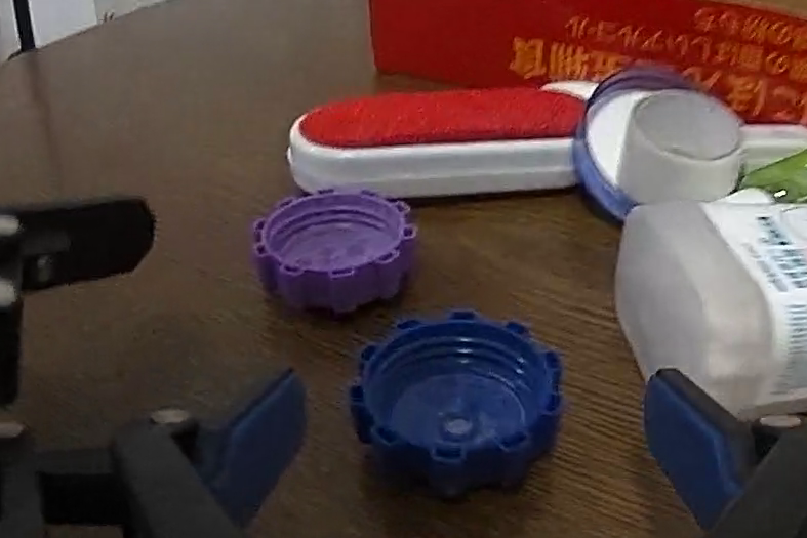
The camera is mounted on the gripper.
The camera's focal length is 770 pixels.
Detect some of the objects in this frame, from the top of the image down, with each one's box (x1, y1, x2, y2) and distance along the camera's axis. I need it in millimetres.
- tape roll: [572, 65, 695, 221], 290 mm
- red and white brush: [288, 84, 593, 199], 295 mm
- tape roll: [618, 90, 742, 205], 269 mm
- purple plastic cap: [252, 190, 417, 314], 245 mm
- blue plastic cap: [350, 311, 564, 497], 193 mm

